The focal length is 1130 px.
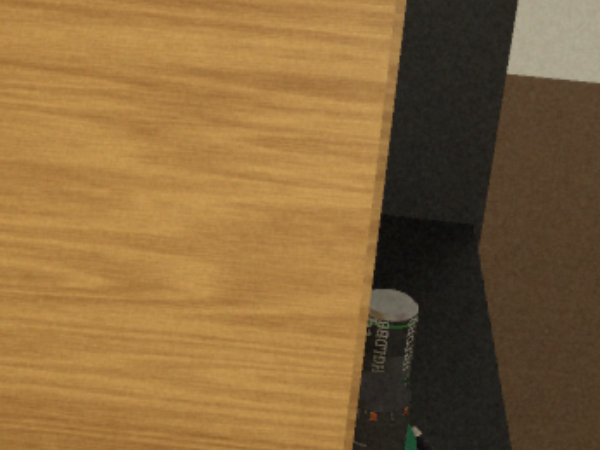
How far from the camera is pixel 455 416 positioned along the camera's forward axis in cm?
108.2

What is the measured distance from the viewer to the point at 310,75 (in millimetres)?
539

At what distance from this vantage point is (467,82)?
139.9 cm

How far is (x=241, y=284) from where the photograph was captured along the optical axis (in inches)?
23.17

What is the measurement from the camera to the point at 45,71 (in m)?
0.544

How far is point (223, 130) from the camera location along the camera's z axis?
0.553 meters

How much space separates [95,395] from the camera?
2.038 feet

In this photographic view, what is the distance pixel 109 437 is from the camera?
63.2 centimetres

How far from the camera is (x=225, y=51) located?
0.535 meters
